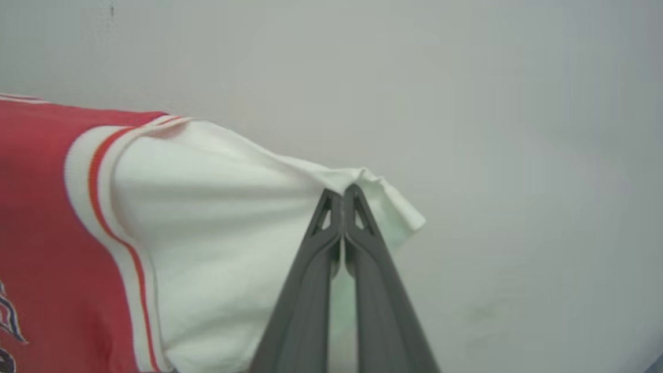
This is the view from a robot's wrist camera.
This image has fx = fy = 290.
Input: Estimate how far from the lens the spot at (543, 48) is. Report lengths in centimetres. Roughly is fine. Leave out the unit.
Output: 27
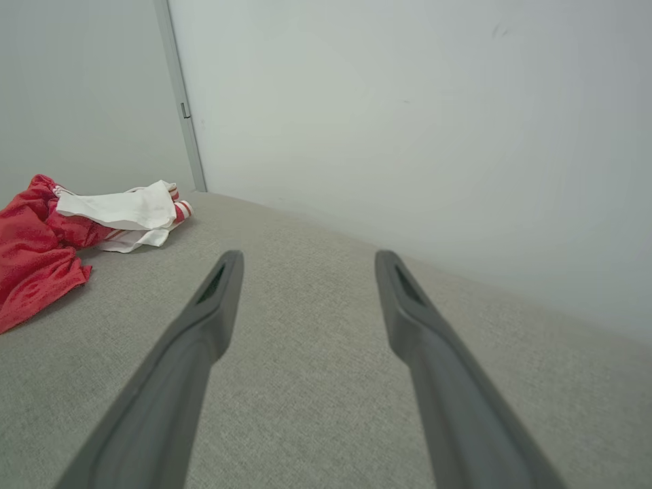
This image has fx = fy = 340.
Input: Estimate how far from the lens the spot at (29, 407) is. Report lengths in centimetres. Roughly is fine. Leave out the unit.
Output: 23
